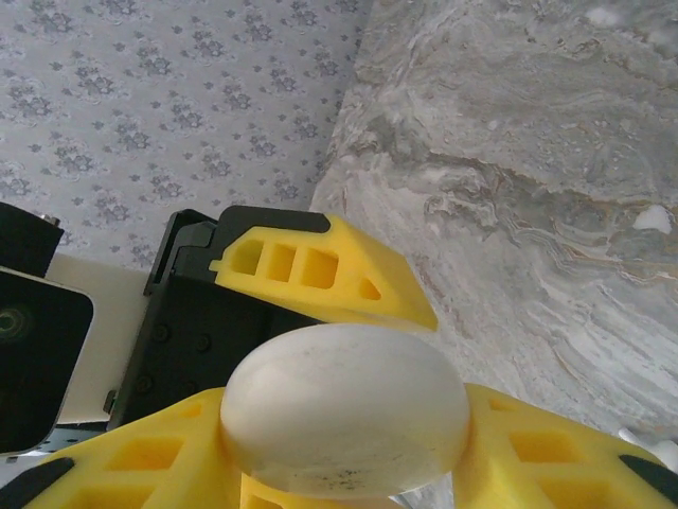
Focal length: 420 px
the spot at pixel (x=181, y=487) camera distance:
6.1 cm
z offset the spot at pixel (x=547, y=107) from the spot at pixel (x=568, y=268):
4.7 cm
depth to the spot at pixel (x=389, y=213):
51.1 cm
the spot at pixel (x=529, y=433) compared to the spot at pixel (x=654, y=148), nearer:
The spot at pixel (x=529, y=433)
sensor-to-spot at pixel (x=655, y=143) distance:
27.3 cm
